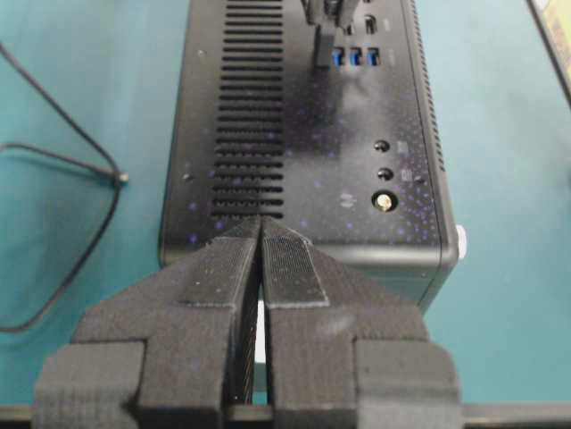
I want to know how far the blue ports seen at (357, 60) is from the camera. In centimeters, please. Around 27.1 cm.
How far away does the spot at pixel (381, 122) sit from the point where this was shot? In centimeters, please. Around 24.5 cm.
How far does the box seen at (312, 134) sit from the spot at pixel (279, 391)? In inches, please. Around 6.9 in.
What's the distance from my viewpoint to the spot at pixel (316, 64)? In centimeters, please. Around 26.1 cm.
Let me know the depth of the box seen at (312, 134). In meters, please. Around 0.241 m.
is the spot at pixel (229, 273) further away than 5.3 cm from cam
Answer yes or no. Yes.
